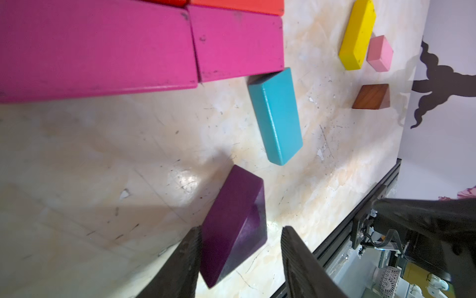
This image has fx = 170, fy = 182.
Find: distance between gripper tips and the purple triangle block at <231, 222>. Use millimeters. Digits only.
9
